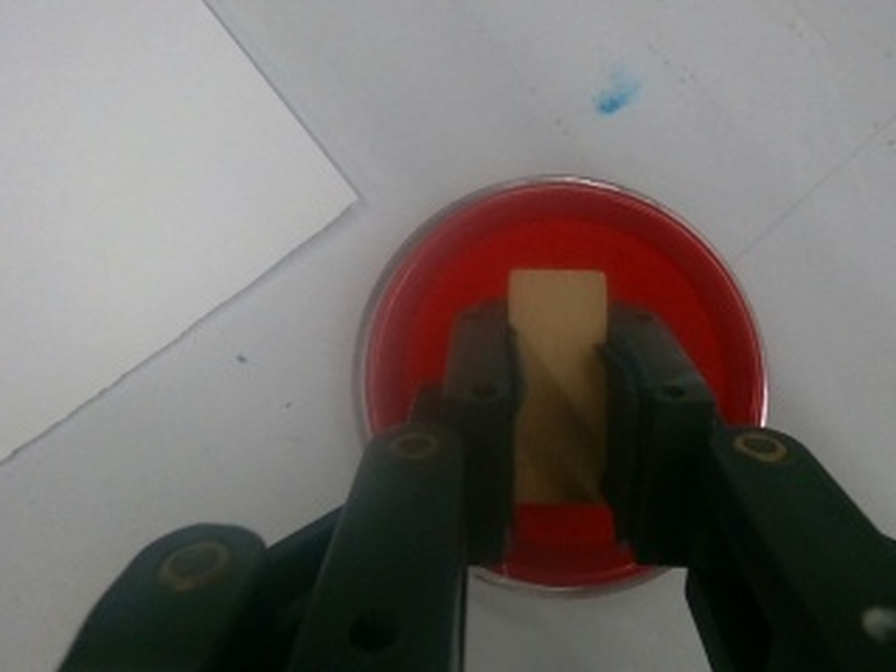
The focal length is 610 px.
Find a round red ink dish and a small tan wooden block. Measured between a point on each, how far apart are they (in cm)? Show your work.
Round red ink dish: pixel (549, 223), depth ~ 12.1 cm
Small tan wooden block: pixel (554, 299), depth ~ 9.3 cm
Offset across the image ~ 1.7 cm
Depth offset = 12.1 - 9.3 = 2.8 cm
Total distance = sqrt(offset across the image**2 + depth offset**2) = sqrt(1.7**2 + 2.8**2) = 3.3 cm
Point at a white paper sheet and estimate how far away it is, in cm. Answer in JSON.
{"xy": [124, 178], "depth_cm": 12.5}
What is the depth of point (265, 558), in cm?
6.2
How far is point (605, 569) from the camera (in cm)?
10.9
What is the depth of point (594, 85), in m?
0.140
